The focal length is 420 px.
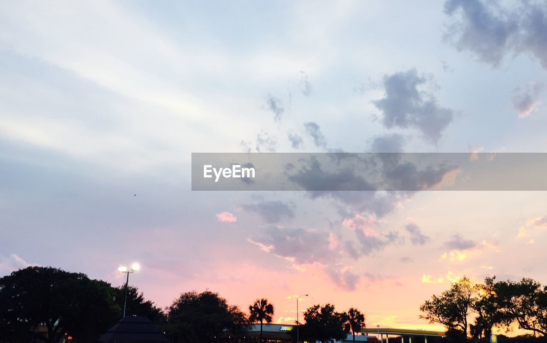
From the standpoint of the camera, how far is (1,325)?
6950cm

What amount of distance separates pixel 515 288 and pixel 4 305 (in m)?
80.3

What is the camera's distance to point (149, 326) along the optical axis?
1320 inches

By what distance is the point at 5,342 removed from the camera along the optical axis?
7281 centimetres

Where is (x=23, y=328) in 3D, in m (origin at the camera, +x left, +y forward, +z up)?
(41.90, 70.56, -26.23)

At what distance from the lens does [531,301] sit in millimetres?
61000

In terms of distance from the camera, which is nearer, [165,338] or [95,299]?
[165,338]

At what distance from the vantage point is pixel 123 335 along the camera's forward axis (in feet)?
104

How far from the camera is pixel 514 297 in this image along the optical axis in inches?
2480

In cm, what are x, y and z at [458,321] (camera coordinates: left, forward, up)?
(-3493, 7962, -2839)

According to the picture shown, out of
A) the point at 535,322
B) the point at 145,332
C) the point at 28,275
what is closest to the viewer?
the point at 145,332

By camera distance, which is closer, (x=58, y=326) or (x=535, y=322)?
(x=535, y=322)

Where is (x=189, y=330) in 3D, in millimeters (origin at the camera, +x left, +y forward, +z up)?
(15819, 79375, -29907)

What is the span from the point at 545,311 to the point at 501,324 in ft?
22.6

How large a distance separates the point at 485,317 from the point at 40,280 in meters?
75.1

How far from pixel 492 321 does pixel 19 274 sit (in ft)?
259

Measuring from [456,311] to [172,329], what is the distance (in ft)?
175

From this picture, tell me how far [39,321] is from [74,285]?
837 centimetres

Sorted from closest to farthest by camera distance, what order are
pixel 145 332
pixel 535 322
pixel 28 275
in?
pixel 145 332, pixel 535 322, pixel 28 275

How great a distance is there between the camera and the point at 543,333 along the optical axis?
60.2 meters

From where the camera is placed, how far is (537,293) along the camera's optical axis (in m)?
60.8

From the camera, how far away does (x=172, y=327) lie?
259ft

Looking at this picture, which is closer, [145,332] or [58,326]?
[145,332]
